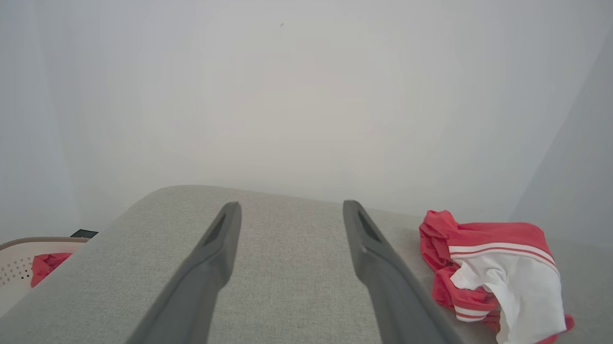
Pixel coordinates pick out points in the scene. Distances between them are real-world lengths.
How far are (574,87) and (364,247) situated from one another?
909 millimetres

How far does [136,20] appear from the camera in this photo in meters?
0.591

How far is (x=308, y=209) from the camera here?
505 millimetres

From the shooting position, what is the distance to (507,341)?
26.0cm

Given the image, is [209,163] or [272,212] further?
[209,163]

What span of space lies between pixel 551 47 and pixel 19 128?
131.6 centimetres

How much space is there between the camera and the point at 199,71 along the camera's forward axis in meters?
0.634

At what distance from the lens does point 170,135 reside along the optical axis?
696mm

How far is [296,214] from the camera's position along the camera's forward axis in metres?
0.478

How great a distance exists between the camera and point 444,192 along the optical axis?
0.762m

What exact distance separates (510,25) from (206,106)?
75.1 cm

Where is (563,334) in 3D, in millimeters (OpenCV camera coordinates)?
(321, 202, 301)

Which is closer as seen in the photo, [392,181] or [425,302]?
[425,302]

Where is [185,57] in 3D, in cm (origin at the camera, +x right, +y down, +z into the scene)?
(-29.4, -27.8, 62.3)

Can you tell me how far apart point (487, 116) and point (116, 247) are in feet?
2.792

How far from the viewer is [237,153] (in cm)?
71.3

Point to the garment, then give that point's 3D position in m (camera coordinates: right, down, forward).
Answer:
(491, 267), at (0.214, 0.111, 0.293)
